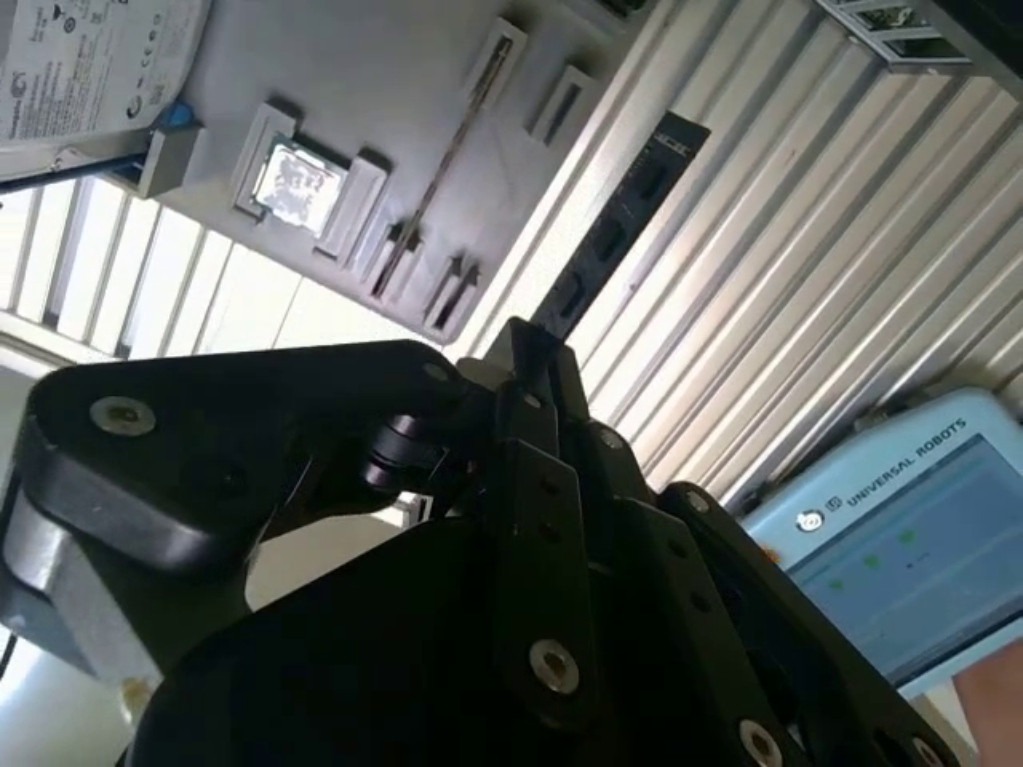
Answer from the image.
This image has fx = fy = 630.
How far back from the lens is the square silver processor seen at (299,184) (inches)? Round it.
12 inches.
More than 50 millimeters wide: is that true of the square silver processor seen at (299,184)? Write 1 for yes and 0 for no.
0
